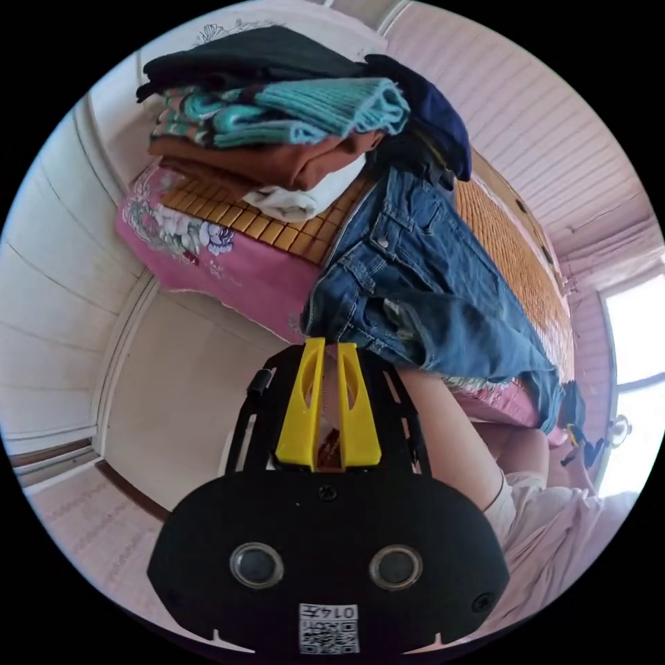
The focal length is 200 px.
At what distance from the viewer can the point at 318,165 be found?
151 millimetres

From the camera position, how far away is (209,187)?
261mm

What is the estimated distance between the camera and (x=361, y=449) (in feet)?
0.208

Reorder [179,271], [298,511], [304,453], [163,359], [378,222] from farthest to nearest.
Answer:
[163,359], [179,271], [378,222], [304,453], [298,511]

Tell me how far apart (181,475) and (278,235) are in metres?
1.058

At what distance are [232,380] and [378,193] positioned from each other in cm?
82.0

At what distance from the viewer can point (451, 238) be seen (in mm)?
365

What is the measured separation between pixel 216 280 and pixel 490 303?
2.119 feet

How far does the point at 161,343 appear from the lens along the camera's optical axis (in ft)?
2.235

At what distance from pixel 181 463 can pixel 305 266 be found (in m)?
0.995

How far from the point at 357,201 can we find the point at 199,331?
80.4 centimetres

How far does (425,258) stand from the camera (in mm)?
326

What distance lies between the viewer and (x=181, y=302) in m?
0.739

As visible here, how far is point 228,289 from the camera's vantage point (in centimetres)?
40.8

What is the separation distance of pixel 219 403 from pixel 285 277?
0.691 meters

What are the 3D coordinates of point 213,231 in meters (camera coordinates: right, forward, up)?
(-0.207, 0.266, 0.184)

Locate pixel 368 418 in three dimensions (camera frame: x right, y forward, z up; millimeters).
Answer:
(14, 74, -32)

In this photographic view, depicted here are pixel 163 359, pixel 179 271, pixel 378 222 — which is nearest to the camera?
pixel 378 222

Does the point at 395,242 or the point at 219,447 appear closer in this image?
the point at 395,242

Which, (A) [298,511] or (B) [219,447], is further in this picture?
(B) [219,447]

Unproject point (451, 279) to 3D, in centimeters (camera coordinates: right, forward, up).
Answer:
(23.2, 33.5, 11.8)

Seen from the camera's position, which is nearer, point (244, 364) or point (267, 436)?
point (267, 436)

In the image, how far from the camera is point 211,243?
27.5cm
